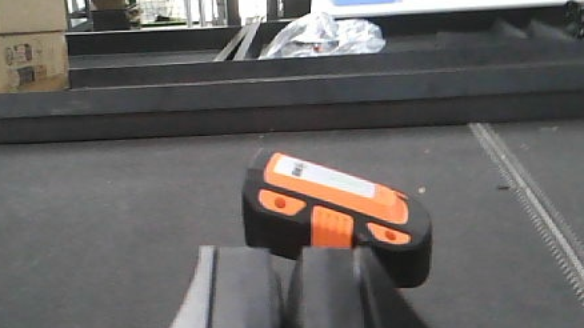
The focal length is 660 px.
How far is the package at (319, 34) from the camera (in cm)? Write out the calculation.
Physical size ≈ 27.7 cm
Edge pixels: (276, 37), (380, 31)
Apparent size = sqrt((380 - 276)^2 + (37 - 31)^2) = 104 px
Depth = focal length * physical size / apparent size = 660 * 27.7 / 104 = 175.8 cm
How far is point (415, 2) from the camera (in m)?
2.247
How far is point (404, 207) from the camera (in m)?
0.356
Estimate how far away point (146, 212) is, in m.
0.739
